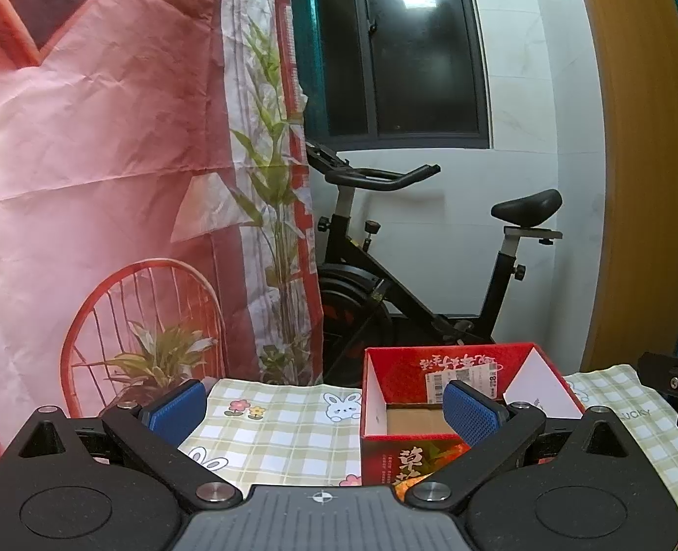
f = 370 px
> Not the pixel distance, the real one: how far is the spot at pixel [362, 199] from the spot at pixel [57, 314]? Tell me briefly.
Best guess: 1.27 m.
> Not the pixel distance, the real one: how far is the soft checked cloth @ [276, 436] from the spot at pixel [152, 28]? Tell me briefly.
Best guess: 0.76 m.
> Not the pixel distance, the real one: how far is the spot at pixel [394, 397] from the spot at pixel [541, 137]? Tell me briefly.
Best guess: 1.18 m.
